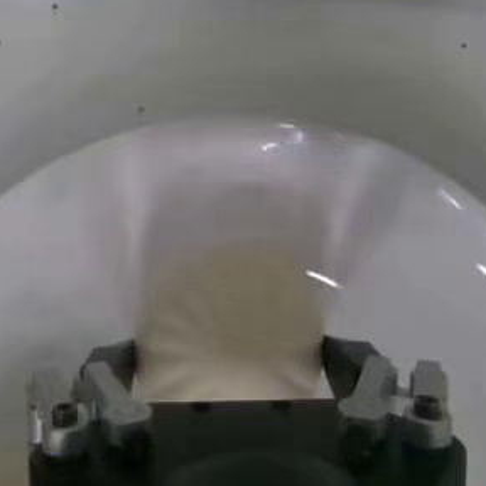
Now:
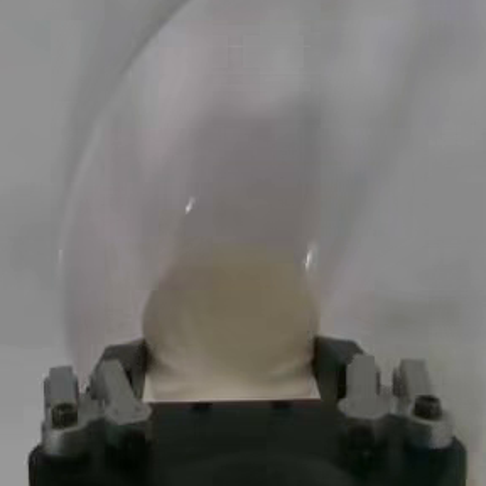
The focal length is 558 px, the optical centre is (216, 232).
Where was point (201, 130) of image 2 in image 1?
[6, 332]
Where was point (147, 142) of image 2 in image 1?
out of view
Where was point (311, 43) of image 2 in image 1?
[116, 241]
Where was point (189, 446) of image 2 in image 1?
on the gripper
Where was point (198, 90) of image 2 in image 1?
out of view
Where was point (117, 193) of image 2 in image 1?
out of view
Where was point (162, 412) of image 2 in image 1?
on the gripper
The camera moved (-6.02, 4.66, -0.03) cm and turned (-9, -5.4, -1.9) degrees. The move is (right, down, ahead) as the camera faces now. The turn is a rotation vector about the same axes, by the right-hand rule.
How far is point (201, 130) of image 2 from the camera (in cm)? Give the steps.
In image 1: (6, 332)
Lens distortion: small
Without the rotation = (6, 332) rotated by (9, 5.4, 1.9) degrees = (65, 236)
Parallax in x = 65 - 201 = -136 px
Pixels from centre = 65 - 216 = -151 px
Depth = (focal length * move right - pixels from centre * move ahead) / parallax = (558 * (-6.02) - (-151) * (-0.03)) / (-136) = (-3359.16 - 4.53) / (-136) = -3363.69 / (-136) = 24.7 cm
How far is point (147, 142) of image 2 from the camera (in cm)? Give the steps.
In image 1: out of view, so can't triangulate
Estimated depth: about 24.0 cm
